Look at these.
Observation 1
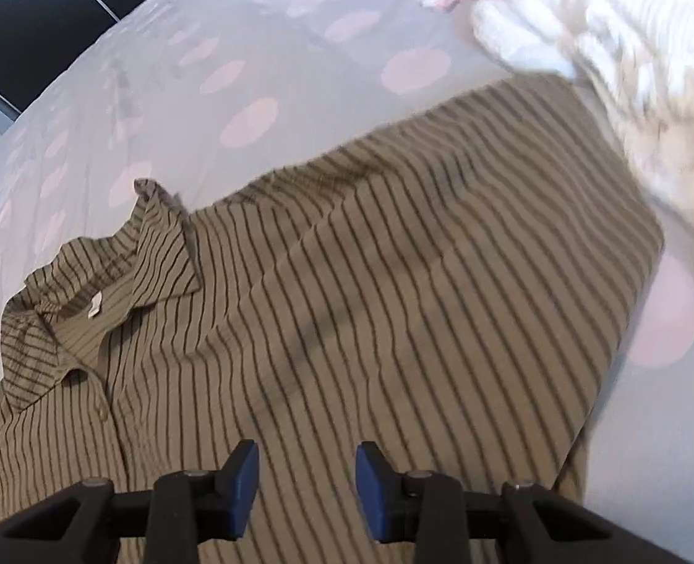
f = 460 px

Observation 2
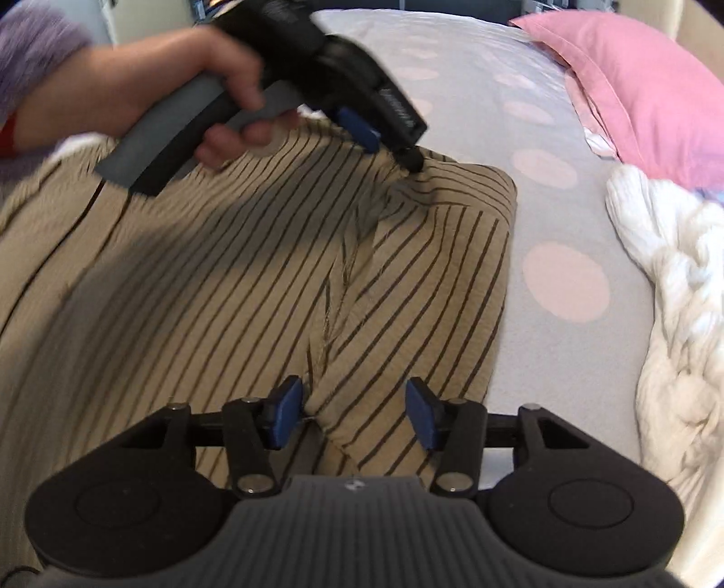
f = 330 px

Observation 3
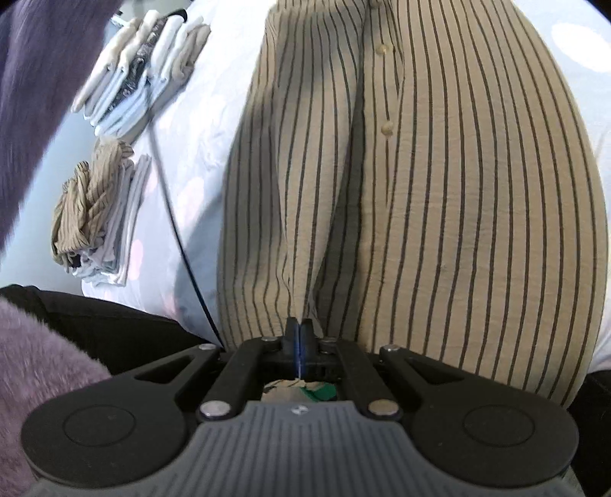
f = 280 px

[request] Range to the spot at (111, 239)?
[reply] roughly 16.3 inches
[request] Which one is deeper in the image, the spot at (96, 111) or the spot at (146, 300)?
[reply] the spot at (96, 111)
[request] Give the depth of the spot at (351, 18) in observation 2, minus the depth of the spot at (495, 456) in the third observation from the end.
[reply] 20.5 inches
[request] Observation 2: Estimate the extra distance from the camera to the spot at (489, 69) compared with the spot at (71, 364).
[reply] roughly 10.7 inches
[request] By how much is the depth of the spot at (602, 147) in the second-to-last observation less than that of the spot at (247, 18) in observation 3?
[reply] 4.1 inches
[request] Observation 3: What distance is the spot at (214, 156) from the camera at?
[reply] roughly 13.3 inches
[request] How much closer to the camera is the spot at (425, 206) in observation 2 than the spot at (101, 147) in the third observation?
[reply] 7.0 inches
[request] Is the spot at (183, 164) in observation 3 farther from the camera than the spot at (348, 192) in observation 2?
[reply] yes
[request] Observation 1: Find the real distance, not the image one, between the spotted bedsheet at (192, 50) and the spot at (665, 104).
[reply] roughly 25.4 inches
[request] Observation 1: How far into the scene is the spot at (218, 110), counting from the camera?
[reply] roughly 19.1 inches
